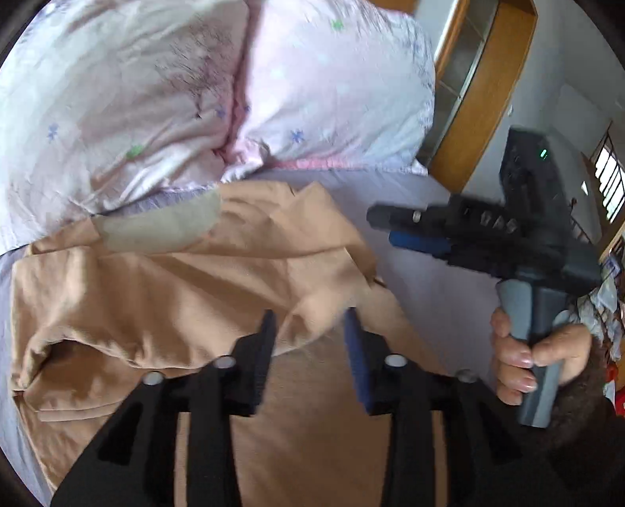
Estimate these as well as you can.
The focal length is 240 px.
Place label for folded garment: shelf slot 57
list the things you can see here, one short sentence There are two pillows, a tan garment on a bed, black gripper jaws, and a hand holding another gripper device.
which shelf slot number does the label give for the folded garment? Slot 57
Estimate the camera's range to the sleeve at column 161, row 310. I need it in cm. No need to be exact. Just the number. 17
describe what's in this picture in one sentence A tan garment lies partly folded on a bed in front of two patterned pillows, with black gripper jaws over it and a person's hand holding a similar handheld gripper on the right.
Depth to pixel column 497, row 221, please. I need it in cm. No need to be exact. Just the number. 10
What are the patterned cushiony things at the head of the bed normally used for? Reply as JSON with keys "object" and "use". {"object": "pillow", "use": "resting the head on while sleeping"}
